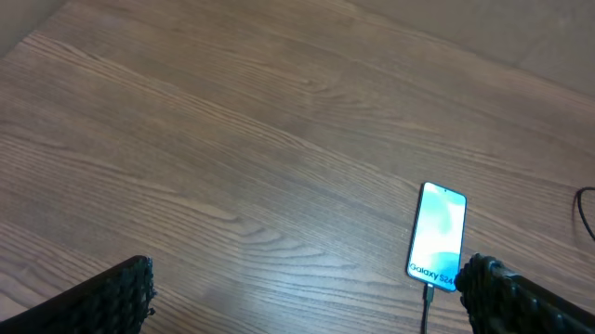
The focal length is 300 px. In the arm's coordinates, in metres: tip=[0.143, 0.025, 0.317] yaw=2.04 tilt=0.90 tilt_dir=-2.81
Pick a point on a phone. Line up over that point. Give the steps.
Phone: at (437, 244)
Where the gripper would land: (252, 297)
Gap right in the image: about 0.269 m
Gap up in the image: about 0.077 m
Image right, in the arm's axes = (cos(yaw), sin(yaw)) = (cos(2.04), sin(2.04)) = (-0.452, 0.892)
Image up, in the arm's axes = (-sin(yaw), cos(yaw)) = (-0.892, -0.452)
Move = gap right * image right + gap up * image up = 0.269 * (-0.452, 0.892) + 0.077 * (-0.892, -0.452) = (-0.190, 0.205) m
Goal = tip + move = (0.143, 0.025) + (-0.190, 0.205) = (-0.047, 0.230) m
Distance to move = sqrt((-0.190)^2 + 0.205^2) = 0.280 m
Lined up before the move (within 0.02 m)? 0.280 >= 0.02, so no
